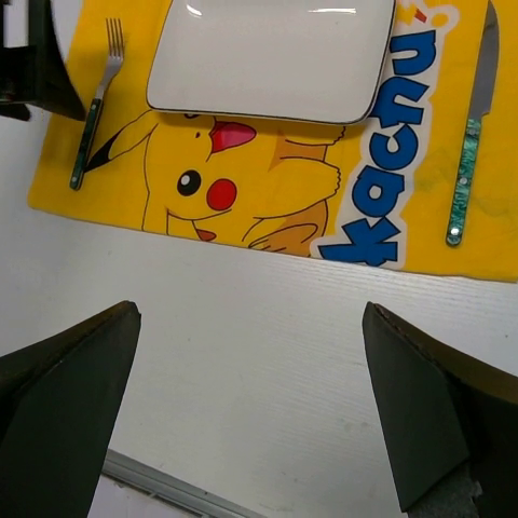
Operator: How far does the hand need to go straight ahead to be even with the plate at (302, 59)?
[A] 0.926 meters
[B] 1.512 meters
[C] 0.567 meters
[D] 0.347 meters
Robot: [D]
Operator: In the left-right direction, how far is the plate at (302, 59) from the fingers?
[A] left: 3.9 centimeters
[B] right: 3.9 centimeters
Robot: [B]
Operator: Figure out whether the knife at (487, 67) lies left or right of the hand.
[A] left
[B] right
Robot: [B]
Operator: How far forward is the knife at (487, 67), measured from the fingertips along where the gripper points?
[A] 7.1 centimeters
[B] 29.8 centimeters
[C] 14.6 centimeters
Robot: [B]
